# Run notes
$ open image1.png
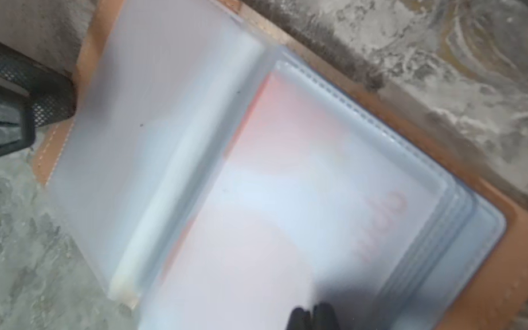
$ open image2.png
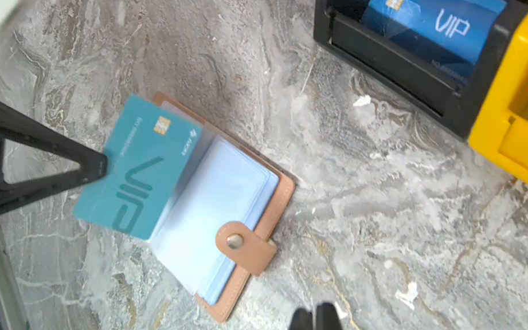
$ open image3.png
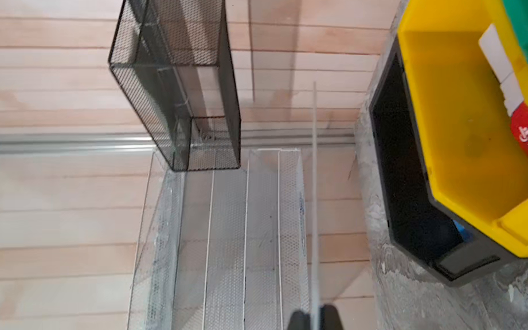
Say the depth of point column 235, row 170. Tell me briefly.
Around 79.3 cm.
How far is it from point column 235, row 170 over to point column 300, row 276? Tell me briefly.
Around 22.7 cm.
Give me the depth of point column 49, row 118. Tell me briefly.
Approximately 87.7 cm.
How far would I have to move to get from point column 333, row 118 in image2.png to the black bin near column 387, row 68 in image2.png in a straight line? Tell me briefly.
Straight line: 6.1 cm.
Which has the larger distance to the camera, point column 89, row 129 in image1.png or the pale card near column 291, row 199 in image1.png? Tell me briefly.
Point column 89, row 129 in image1.png is deeper.
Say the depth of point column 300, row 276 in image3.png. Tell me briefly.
It's 73.4 cm away.
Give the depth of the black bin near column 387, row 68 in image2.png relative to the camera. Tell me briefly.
Roughly 22.1 cm from the viewpoint.
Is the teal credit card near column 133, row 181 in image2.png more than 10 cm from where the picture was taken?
Yep.
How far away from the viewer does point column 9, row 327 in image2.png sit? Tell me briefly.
I'd say 40.3 cm.
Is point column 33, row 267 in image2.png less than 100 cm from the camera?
Yep.
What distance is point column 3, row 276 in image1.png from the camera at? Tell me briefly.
19.4 cm, roughly.
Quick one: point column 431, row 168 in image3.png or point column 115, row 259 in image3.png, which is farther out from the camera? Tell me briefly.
Point column 115, row 259 in image3.png sits farther back.
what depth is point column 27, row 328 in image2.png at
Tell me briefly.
Approximately 39.5 cm.
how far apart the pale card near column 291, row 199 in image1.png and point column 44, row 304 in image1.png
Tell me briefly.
Around 12.9 cm, point to point.
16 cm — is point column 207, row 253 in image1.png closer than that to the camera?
Yep.
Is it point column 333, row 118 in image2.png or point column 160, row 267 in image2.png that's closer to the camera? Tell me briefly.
The closer one is point column 333, row 118 in image2.png.
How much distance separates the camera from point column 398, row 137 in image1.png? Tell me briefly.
Maybe 9.1 cm.
